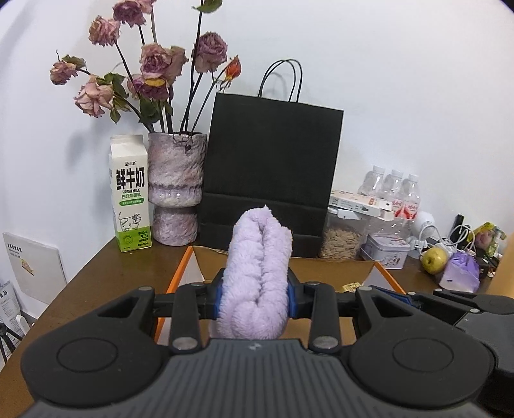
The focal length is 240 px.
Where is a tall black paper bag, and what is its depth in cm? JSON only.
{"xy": [272, 153], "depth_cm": 44.3}
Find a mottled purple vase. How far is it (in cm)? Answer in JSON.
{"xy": [175, 157], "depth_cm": 42.3}
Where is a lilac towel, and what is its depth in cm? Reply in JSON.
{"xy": [254, 302], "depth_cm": 10.8}
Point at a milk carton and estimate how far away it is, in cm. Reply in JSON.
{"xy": [127, 157], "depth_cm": 38.9}
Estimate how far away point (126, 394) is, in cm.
3.5
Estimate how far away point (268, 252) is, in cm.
13.6
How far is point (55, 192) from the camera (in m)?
0.558
